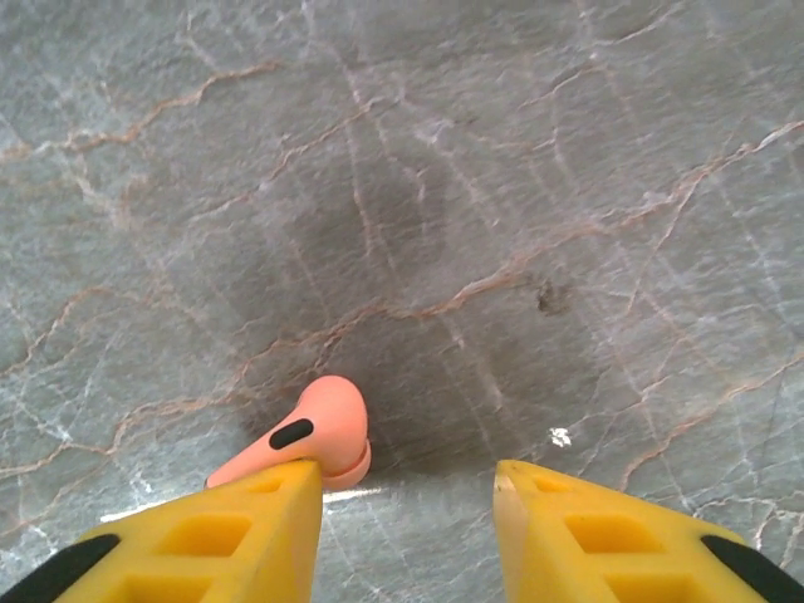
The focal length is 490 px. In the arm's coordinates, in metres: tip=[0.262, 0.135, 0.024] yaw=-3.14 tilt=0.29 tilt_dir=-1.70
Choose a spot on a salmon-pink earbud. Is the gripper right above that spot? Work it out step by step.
Salmon-pink earbud: pixel (324, 430)
Going straight down, the gripper lands at: (406, 452)
Gap right in the picture ~ -0.016 m
Gap up in the picture ~ 0.010 m
Picture right, in the arm's axes = (cos(yaw), sin(yaw)) = (cos(-3.14), sin(-3.14)) = (-1.000, -0.002)
Picture up, in the arm's axes = (-sin(yaw), cos(yaw)) = (0.002, -1.000)
Move = gap right * picture right + gap up * picture up = -0.016 * (-1.000, -0.002) + 0.010 * (0.002, -1.000) = (0.016, -0.010) m
New position = tip + move = (0.262, 0.135) + (0.016, -0.010) = (0.278, 0.125) m
Distance to move = sqrt(0.016**2 + (-0.010)**2) = 0.019 m
Lined up (within 0.02 m)? 0.019 < 0.02, so yes
